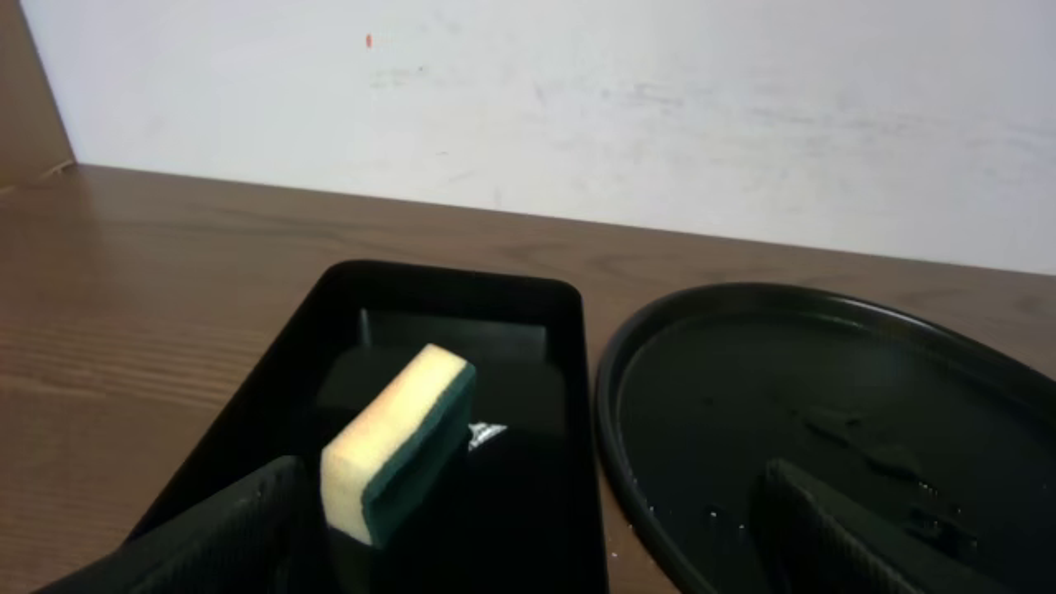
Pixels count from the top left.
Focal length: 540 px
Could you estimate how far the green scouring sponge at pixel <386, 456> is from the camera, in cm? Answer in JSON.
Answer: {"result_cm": 23.8}
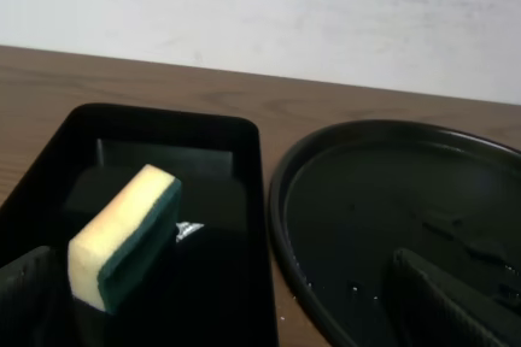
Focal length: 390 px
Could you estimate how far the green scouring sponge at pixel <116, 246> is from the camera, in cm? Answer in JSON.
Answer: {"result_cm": 23.8}
